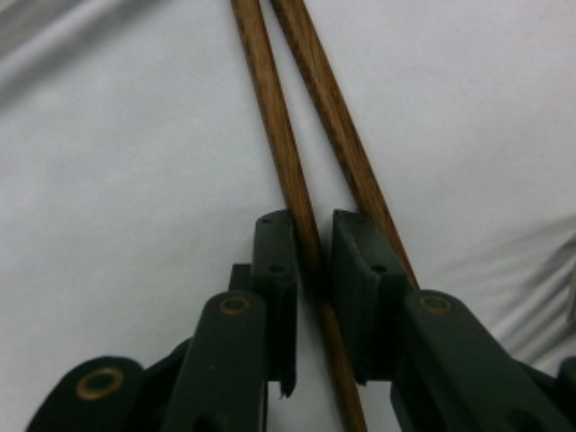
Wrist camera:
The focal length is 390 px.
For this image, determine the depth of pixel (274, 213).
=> 10.4 cm.
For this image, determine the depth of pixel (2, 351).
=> 10.5 cm.
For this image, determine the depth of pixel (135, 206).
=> 10.5 cm.
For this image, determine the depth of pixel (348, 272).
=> 8.0 cm.
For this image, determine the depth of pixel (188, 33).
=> 10.3 cm.
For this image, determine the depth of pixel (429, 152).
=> 10.8 cm.
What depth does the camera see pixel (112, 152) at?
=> 10.4 cm.
